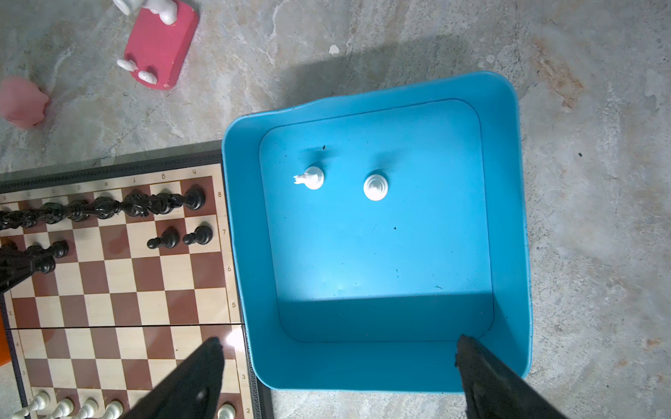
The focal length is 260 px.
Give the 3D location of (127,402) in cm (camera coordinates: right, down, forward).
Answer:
(-20.9, 18.1, 26.6)

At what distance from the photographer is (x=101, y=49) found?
0.25 meters

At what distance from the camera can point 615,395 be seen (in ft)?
0.66

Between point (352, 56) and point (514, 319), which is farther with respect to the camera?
point (352, 56)

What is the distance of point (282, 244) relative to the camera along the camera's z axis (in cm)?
23.4

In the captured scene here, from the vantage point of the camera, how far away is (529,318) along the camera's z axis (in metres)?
0.15

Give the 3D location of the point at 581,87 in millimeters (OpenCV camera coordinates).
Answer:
(180, -84, 185)

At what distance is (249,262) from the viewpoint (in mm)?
195

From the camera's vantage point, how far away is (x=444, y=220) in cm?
20.8

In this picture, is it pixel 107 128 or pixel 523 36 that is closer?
pixel 523 36

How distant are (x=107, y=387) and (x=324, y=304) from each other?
0.24m

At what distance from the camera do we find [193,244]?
23.4 centimetres

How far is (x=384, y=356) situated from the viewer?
210 millimetres

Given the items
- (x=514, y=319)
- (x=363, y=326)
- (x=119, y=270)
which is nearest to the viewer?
(x=514, y=319)

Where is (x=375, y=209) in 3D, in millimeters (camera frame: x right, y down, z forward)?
(34, 0, 217)

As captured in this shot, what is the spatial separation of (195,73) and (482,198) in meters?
0.27

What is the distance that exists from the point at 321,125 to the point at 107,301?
26.3 centimetres

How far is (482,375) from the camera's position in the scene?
7.9 centimetres

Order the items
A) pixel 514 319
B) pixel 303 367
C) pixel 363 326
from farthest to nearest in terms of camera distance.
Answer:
1. pixel 363 326
2. pixel 303 367
3. pixel 514 319

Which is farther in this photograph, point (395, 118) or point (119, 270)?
point (119, 270)

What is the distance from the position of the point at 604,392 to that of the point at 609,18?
0.871 feet

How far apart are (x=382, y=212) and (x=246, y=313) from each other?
0.13m

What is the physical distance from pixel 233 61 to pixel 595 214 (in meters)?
0.32
